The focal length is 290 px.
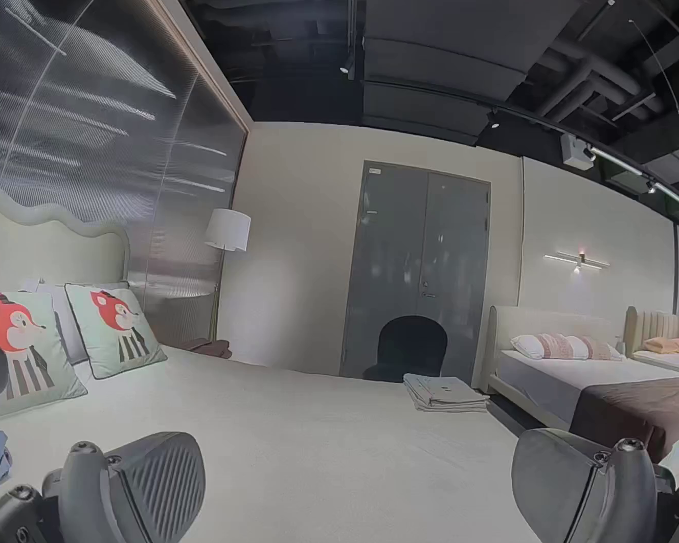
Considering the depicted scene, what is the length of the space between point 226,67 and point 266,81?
0.72 m

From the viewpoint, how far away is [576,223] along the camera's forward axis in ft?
9.19

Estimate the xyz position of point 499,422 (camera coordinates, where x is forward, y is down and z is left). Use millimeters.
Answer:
(849, 541, -575)

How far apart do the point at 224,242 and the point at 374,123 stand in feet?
6.77

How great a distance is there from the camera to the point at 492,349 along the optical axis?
8.569ft

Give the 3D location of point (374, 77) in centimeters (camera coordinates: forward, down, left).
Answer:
(222.9, -173.3, -27.4)

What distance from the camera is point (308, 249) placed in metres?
2.97

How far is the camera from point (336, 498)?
1.505 feet

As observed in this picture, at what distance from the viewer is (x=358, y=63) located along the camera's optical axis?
2.06 m

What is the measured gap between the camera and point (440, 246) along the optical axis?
2913mm

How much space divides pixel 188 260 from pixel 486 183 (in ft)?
10.34

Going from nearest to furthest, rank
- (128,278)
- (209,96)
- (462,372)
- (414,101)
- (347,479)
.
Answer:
(347,479), (128,278), (209,96), (414,101), (462,372)

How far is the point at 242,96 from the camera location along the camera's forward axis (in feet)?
10.60

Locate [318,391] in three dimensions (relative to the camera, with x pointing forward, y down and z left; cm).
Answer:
(108.8, 47.4, 8.7)

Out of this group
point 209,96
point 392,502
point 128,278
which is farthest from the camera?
point 209,96

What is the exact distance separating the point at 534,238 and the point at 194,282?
3.60 m

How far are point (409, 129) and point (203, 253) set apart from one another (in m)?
2.52

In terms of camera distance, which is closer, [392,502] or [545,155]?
[392,502]

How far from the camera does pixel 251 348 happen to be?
291.7 centimetres

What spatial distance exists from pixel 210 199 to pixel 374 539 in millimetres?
2837

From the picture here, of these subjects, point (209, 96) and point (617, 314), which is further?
point (617, 314)

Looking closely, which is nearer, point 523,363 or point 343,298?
point 523,363

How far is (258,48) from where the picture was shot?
2898 millimetres
